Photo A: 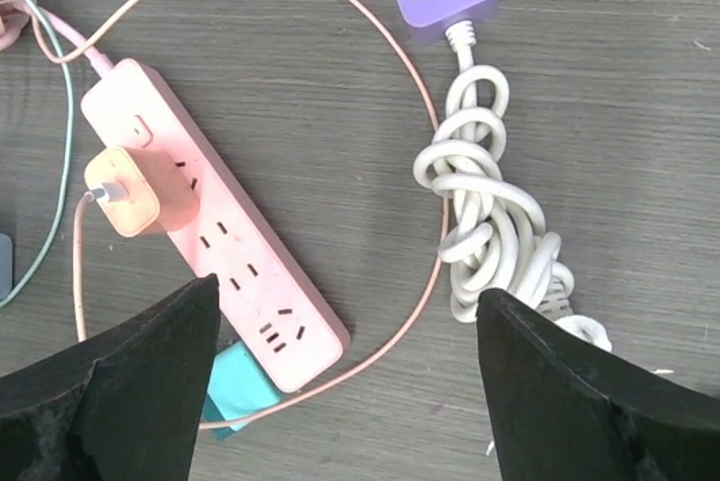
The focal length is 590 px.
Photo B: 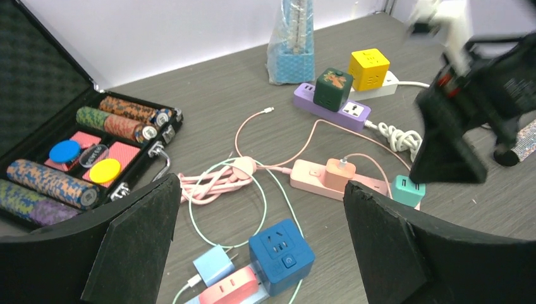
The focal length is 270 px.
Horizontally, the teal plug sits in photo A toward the left.
